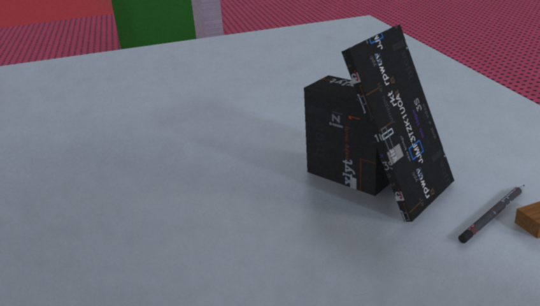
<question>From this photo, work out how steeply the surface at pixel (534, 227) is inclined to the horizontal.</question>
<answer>90°.</answer>
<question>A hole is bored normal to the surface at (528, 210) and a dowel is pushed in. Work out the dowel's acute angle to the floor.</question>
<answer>90°.</answer>
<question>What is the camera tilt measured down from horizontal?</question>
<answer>28°.</answer>
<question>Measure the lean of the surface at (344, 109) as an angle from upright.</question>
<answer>0°.</answer>
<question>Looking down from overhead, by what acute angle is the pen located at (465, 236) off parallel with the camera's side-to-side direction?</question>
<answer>43°.</answer>
